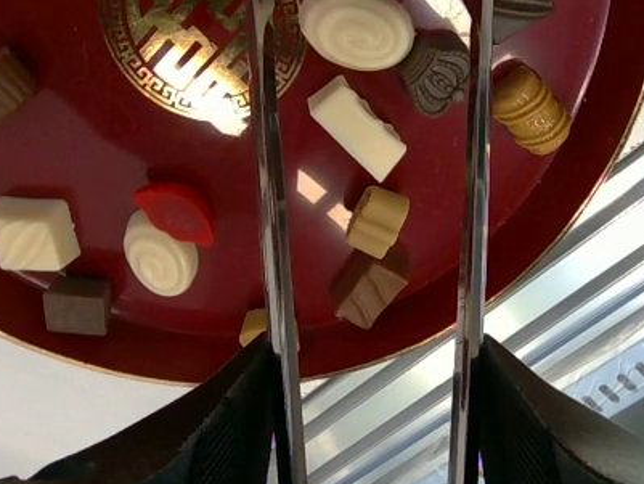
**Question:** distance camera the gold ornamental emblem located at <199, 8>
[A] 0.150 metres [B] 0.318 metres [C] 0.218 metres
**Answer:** [C] 0.218 metres

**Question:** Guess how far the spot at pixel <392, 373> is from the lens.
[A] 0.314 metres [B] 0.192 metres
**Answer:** [A] 0.314 metres

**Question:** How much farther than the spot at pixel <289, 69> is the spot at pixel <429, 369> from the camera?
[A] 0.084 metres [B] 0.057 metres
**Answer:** [A] 0.084 metres

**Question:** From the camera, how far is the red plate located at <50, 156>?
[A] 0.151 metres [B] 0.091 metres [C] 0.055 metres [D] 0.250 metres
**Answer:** [D] 0.250 metres

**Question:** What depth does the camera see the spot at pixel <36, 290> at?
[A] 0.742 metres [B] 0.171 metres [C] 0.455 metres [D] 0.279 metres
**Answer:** [D] 0.279 metres

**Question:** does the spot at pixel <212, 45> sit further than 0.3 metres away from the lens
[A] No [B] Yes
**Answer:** [A] No

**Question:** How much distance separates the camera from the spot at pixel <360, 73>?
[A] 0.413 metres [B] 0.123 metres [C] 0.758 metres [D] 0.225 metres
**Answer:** [D] 0.225 metres

